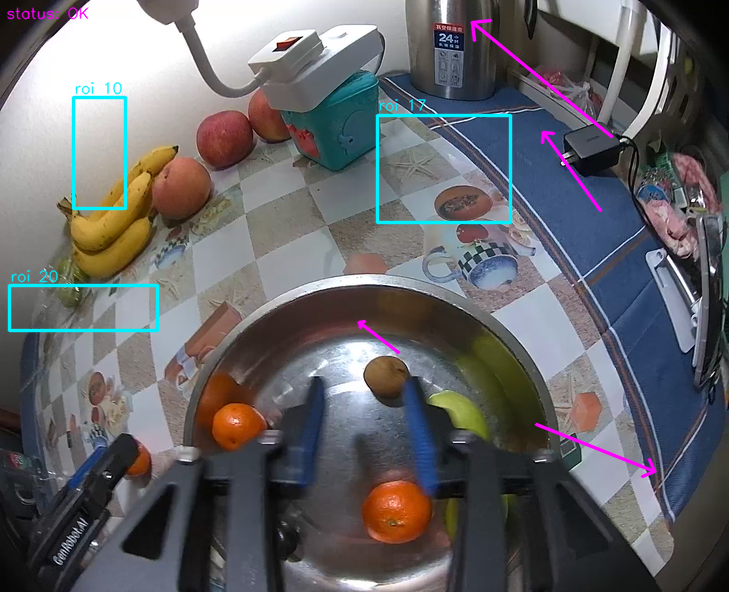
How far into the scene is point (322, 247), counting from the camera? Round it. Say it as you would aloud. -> twenty-two centimetres
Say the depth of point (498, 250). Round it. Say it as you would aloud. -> nineteen centimetres
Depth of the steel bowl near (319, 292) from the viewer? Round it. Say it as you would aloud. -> seventeen centimetres
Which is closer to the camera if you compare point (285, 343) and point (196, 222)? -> point (285, 343)
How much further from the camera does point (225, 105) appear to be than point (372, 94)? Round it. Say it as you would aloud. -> seven centimetres
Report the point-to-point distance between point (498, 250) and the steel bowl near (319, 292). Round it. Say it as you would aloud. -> fourteen centimetres
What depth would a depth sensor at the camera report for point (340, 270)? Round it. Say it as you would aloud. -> twenty-one centimetres
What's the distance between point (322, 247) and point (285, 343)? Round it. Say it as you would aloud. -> eight centimetres
